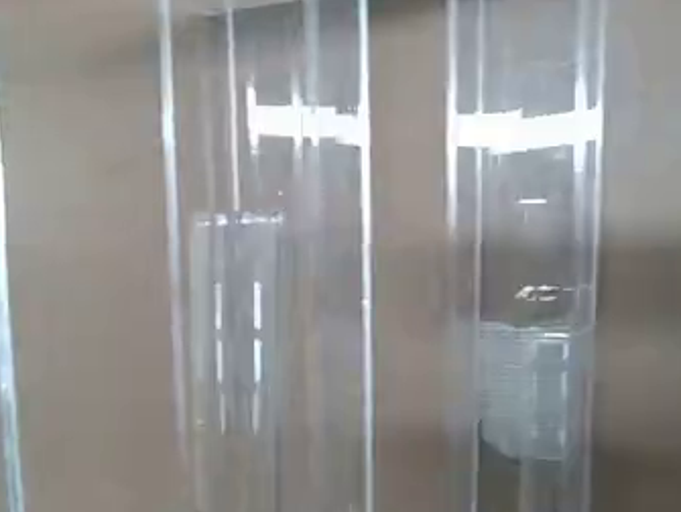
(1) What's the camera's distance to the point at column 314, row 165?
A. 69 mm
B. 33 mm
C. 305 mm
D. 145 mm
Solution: C. 305 mm
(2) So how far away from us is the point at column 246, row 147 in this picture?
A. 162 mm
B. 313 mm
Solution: B. 313 mm
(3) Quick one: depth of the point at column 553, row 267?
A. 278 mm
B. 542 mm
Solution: A. 278 mm
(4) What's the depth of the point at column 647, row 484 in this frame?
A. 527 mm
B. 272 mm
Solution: B. 272 mm
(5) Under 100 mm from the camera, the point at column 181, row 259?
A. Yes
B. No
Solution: B. No
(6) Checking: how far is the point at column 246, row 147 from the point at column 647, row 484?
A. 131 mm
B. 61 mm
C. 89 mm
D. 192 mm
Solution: D. 192 mm
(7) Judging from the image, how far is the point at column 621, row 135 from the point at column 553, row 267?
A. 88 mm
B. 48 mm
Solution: B. 48 mm
